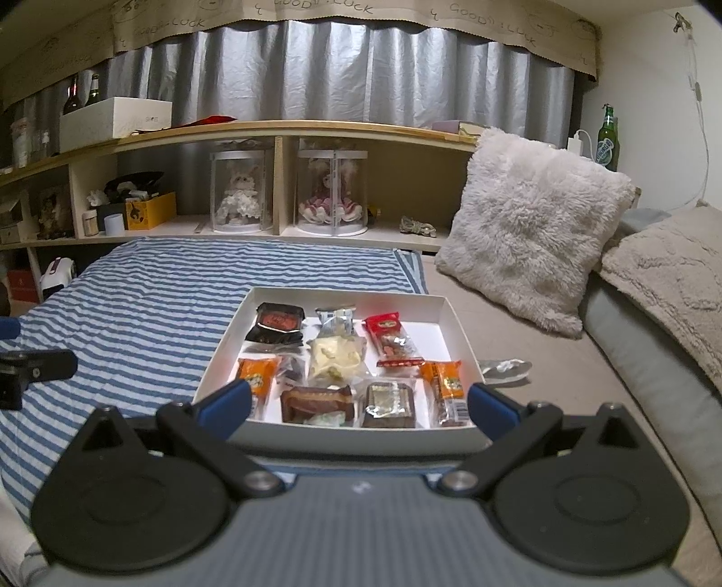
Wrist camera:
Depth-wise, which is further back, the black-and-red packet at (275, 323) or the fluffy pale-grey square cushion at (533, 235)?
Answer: the fluffy pale-grey square cushion
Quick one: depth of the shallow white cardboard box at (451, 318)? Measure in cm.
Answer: roughly 50.1 cm
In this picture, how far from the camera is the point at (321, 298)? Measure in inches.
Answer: roughly 21.1 in
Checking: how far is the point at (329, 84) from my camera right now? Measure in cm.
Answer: roughly 88.1 cm
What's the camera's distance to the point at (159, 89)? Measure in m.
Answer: roughly 0.861 m
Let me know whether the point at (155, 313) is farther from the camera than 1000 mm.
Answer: no
